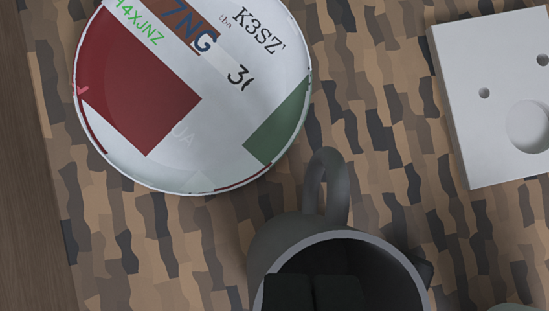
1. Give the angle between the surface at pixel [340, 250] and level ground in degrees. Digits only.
0
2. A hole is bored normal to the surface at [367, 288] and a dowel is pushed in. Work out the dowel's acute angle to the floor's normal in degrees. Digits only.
90
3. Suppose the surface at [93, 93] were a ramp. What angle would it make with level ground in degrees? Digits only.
22
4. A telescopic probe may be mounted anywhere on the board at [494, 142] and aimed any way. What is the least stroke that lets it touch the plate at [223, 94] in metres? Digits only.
0.088
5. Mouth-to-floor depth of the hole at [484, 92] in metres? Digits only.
0.005
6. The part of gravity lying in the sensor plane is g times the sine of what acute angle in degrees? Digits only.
7
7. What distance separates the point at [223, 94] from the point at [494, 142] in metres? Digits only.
0.185
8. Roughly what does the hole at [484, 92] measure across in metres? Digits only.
0.008
